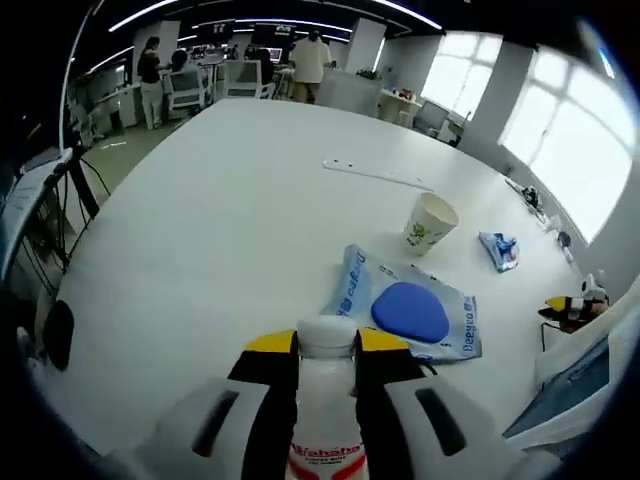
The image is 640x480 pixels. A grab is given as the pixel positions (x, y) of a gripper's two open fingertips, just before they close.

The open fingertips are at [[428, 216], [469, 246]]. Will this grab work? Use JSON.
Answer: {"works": false, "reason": "finger_hits_object"}

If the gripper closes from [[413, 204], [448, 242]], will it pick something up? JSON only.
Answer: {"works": true}

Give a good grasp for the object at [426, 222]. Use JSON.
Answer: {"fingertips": [[407, 205], [452, 240]]}

